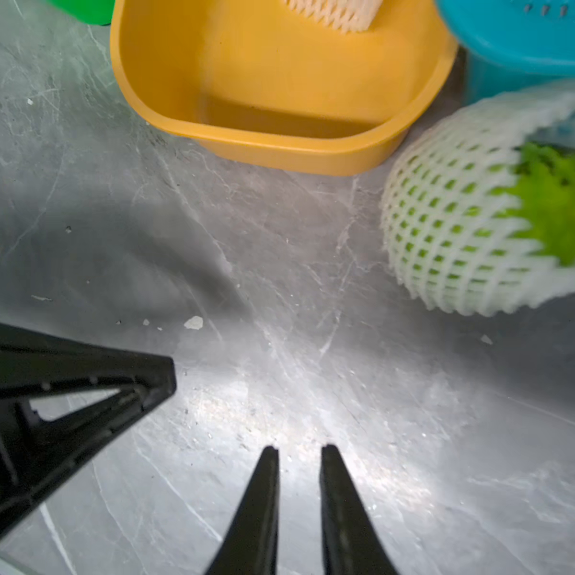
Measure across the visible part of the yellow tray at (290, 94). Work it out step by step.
Actual span ≈ 14.4 cm
Edge pixels: (120, 87), (441, 87)
Apparent span = 441 − 120 = 321 px
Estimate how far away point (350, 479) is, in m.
0.079
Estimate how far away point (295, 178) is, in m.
0.205
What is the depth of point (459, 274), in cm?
12.8
